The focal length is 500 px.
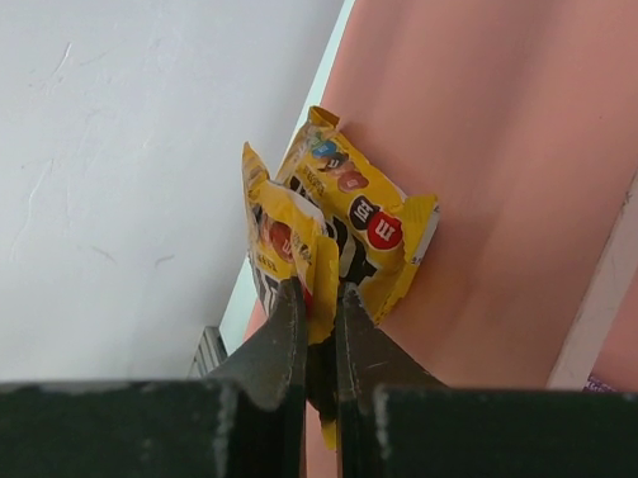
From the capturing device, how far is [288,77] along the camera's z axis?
780 mm

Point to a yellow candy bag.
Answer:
(362, 217)

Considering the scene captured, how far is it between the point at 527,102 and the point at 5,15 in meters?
0.704

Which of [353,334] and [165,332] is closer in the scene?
[353,334]

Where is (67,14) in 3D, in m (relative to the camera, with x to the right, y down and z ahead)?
(-0.329, -0.294, 0.645)

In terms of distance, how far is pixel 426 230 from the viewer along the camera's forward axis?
16.3 centimetres

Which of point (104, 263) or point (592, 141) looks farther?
point (104, 263)

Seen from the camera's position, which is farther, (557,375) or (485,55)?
(485,55)

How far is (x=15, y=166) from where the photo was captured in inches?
27.81

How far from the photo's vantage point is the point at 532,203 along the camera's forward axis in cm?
13.6

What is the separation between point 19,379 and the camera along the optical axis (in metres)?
0.855

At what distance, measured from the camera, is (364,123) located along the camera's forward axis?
236 millimetres

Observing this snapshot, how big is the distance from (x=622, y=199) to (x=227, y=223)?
0.777 m

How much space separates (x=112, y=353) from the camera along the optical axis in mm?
894

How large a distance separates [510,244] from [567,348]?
3.3cm

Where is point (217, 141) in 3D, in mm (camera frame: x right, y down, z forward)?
(-160, -155, 787)

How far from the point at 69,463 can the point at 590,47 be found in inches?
5.82

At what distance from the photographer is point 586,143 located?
0.124 metres
